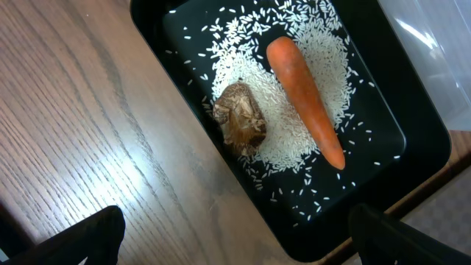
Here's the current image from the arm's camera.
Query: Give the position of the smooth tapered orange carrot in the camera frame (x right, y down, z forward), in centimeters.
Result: [4.4, -6.2, 20.9]
